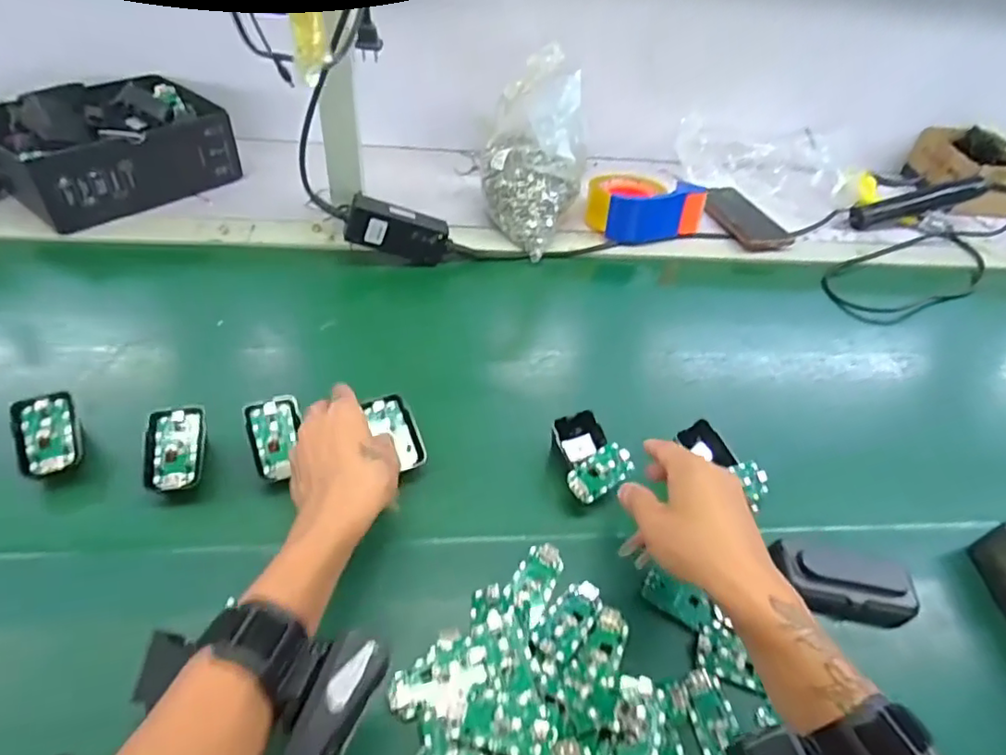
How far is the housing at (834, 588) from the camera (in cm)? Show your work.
Edge pixels: (778, 568), (917, 595)
True size ≈ 11.1 cm
Size in the image = √((917 - 778)² + (595 - 568)²) = 142 px
Focal length ≈ 580 px
Distance = focal length · true size / size in the image = 580 · 11.1 / 142 = 45.3 cm
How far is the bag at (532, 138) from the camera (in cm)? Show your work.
Edge pixels: (570, 65), (508, 240)
True size ≈ 22.5 cm
Size in the image = √((570 - 508)² + (240 - 65)²) = 186 px
Distance = focal length · true size / size in the image = 580 · 22.5 / 186 = 70.2 cm
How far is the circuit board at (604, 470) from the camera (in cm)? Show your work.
Edge pixels: (571, 492), (630, 454)
True size ≈ 6.0 cm
Size in the image = √((630 - 571)² + (492 - 454)²) = 70 px
Distance = focal length · true size / size in the image = 580 · 6.0 / 70 = 49.7 cm
